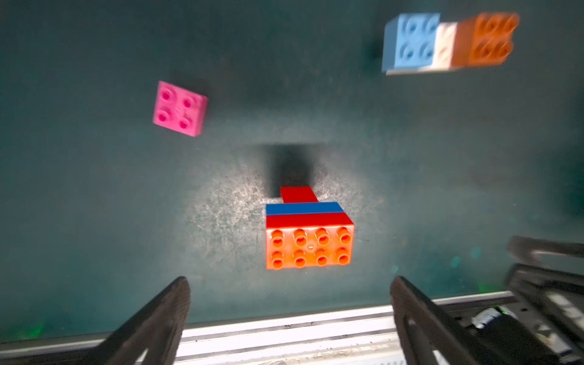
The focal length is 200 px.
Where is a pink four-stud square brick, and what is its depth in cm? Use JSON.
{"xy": [181, 107], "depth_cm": 16.6}
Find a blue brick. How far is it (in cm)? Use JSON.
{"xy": [410, 32], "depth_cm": 15.7}
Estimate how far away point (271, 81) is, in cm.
18.4
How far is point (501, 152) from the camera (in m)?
0.23
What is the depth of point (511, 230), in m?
0.27
